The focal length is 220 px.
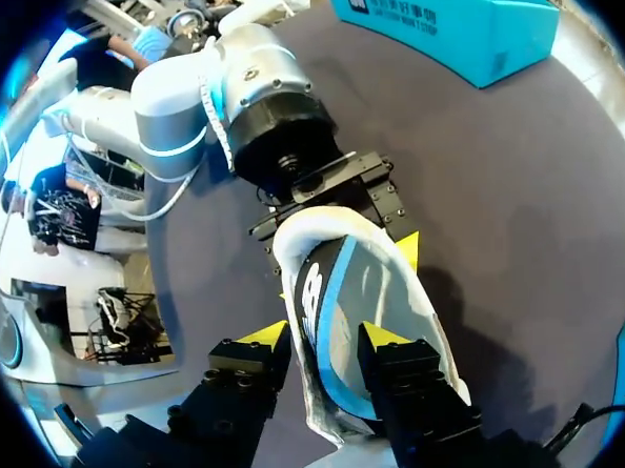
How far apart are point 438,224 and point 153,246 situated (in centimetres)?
50.7

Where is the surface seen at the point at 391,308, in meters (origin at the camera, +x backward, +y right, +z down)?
(-0.122, 0.047, 0.045)

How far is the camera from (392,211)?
160 millimetres

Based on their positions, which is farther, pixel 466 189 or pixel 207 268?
pixel 207 268

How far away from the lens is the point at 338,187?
0.17 m

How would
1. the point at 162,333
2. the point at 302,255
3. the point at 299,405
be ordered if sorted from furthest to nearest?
the point at 162,333
the point at 299,405
the point at 302,255

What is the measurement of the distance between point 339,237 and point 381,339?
53 mm

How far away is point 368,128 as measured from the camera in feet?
0.77

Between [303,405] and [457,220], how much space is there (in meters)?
0.26

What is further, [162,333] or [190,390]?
[162,333]

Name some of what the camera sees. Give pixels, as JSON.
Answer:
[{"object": "collar wall", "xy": [308, 320]}]

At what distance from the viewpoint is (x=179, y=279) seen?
12.74 inches

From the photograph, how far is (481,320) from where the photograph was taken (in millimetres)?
148

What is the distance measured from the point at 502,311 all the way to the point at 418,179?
15.7 centimetres

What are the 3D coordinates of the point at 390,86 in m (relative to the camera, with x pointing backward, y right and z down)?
(-0.233, 0.100, -0.197)

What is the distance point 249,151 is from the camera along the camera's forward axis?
0.12 meters

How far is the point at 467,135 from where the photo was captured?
0.18 meters

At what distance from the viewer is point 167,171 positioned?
25.2cm
